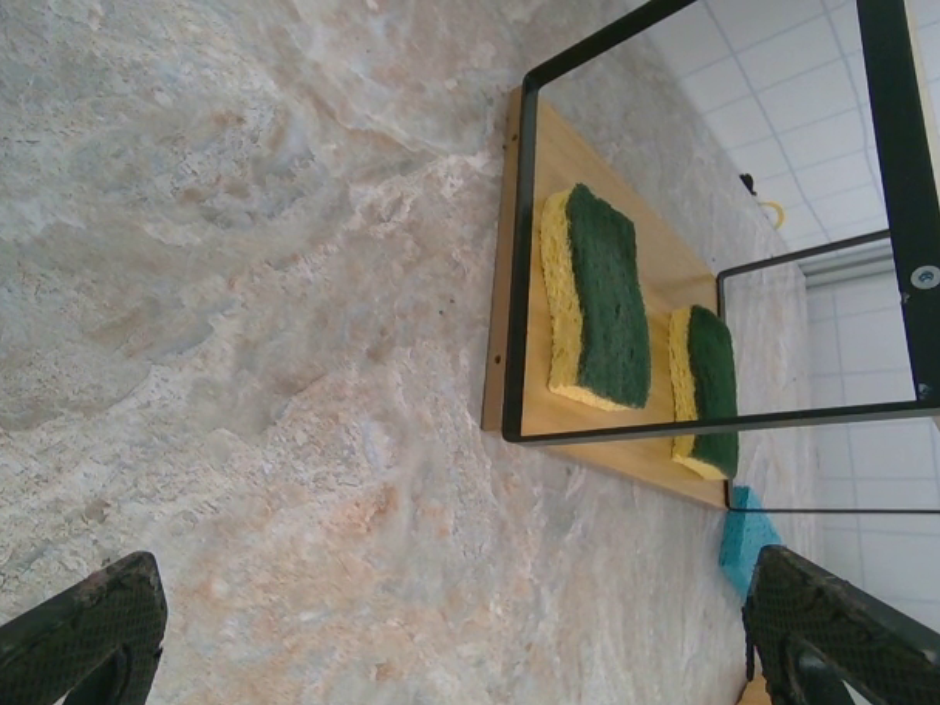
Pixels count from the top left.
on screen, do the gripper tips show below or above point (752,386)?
below
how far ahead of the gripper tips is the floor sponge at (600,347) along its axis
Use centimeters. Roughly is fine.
21
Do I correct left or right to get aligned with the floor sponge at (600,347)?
right
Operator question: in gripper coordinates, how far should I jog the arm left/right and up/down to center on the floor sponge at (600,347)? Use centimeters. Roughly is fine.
right: 8, then down: 6
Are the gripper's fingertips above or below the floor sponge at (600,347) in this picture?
below
